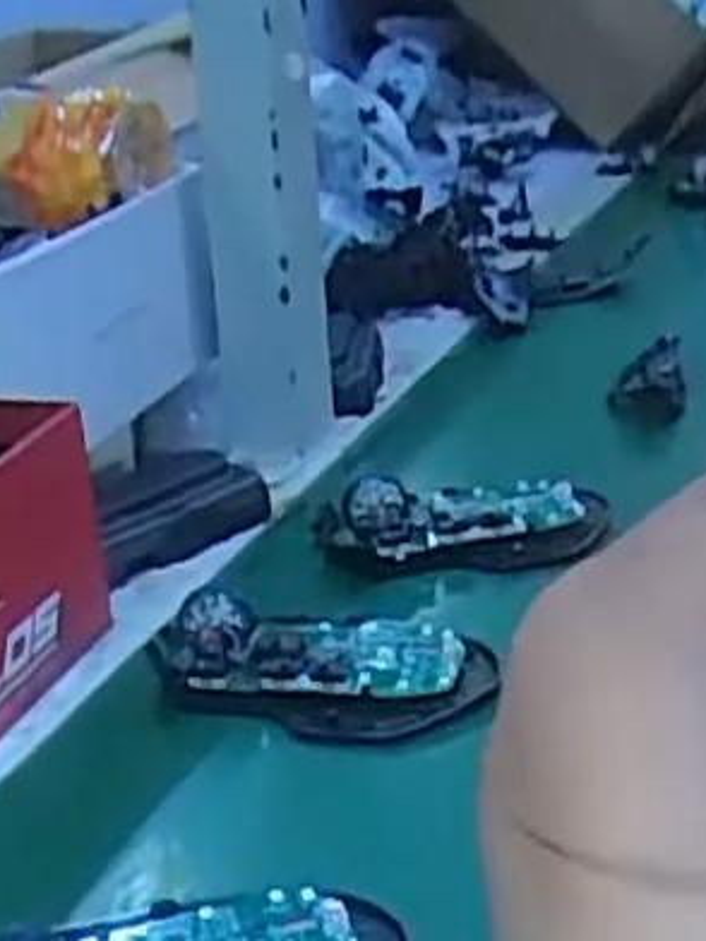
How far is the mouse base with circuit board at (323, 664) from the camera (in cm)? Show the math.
Edges: (148, 644), (493, 697)
Real size ≈ 11.7 cm
Apparent size = sqrt((493 - 148)^2 + (697 - 644)^2) = 349 px
Focal length ≈ 1580 px
Distance from the camera = focal length * real size / apparent size = 1580 * 11.7 / 349 = 53.0 cm
